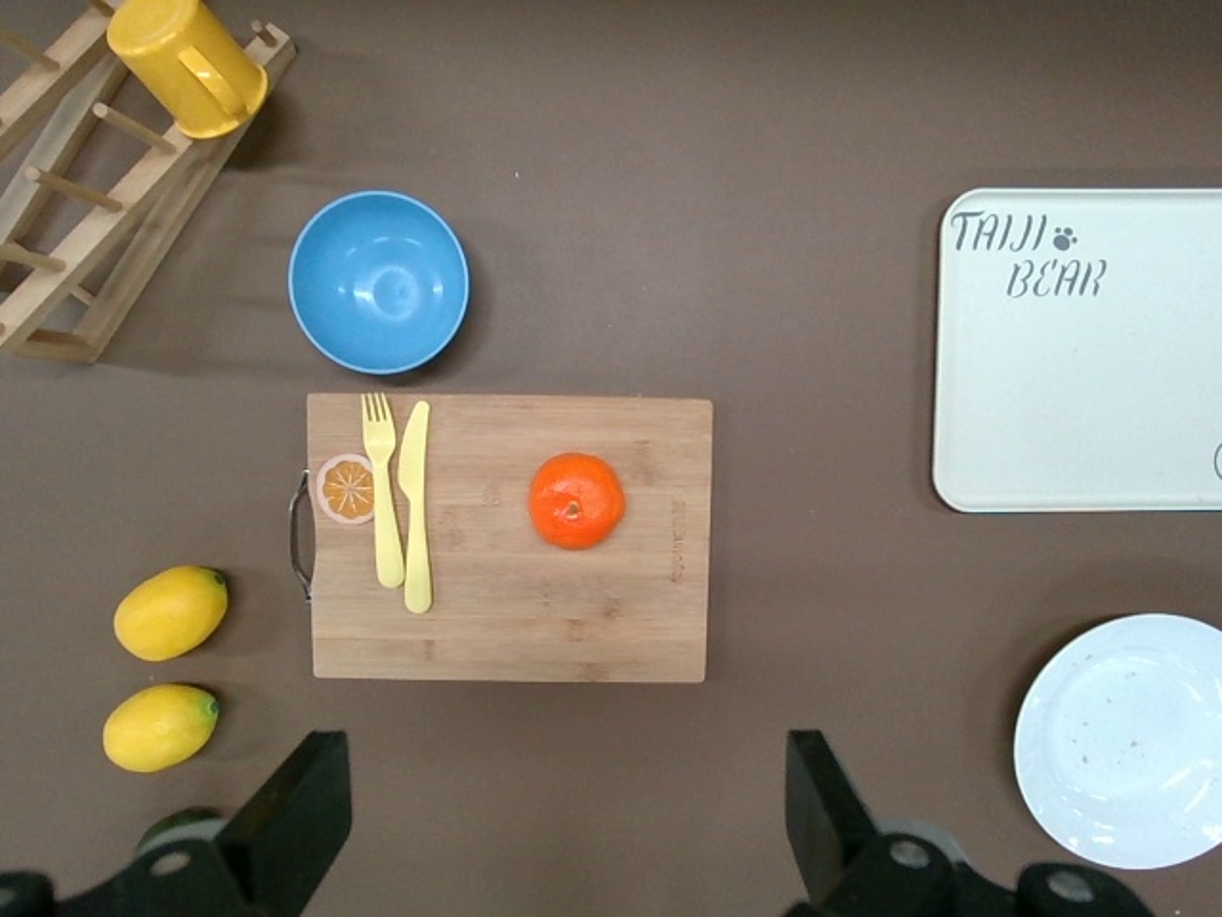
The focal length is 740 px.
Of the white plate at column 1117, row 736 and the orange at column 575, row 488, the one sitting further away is the white plate.
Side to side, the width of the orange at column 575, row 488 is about 72 mm.
